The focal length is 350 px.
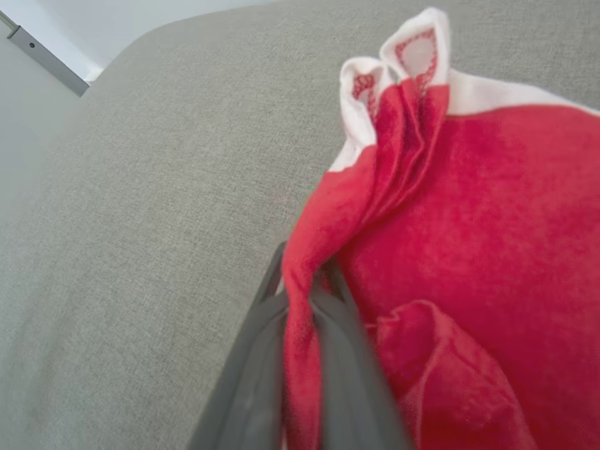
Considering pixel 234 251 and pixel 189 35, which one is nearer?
pixel 234 251

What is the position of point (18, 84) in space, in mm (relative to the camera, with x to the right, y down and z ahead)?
(-654, -326, 826)

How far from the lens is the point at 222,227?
19.2cm

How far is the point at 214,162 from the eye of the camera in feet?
0.738

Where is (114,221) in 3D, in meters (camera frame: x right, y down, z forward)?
(-0.128, -0.002, 0.245)

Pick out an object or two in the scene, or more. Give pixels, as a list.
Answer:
- garment (534, 243)

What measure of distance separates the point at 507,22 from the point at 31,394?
14.17 inches

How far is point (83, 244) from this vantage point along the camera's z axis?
0.825 ft

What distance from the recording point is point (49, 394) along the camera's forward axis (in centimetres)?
20.6

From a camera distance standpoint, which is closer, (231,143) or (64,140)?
(231,143)

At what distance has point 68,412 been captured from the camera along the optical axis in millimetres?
191

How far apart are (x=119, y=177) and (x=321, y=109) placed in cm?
16.5

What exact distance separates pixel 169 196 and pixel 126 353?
0.097m

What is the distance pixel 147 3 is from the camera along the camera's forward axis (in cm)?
63.8

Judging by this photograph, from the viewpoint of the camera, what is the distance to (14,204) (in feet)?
1.184

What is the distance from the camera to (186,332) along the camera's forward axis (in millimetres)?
172

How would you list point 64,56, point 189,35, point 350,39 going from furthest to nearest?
1. point 64,56
2. point 189,35
3. point 350,39

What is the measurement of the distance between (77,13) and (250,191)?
0.820 metres
